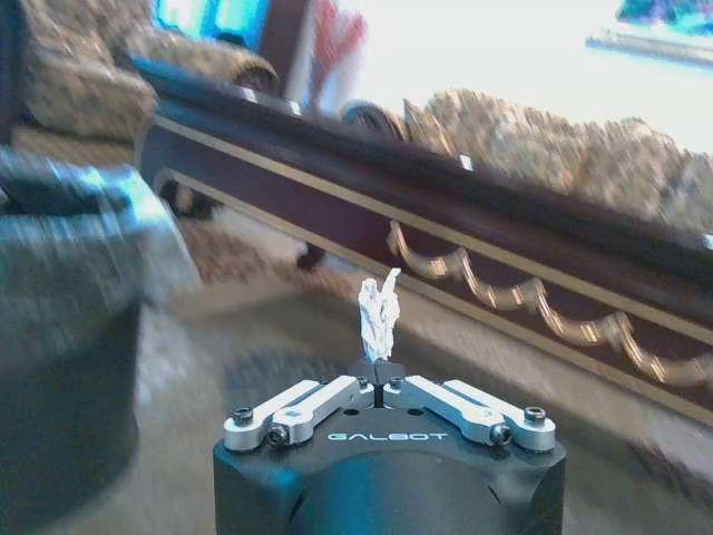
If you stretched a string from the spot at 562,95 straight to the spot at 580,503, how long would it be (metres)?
Around 2.25 m.
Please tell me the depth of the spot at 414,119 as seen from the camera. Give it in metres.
About 2.01 m from the camera.
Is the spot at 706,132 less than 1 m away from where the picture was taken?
no
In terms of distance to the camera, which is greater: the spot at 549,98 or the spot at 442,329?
Probably the spot at 549,98.
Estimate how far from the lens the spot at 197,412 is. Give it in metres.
I'd say 0.73 m.
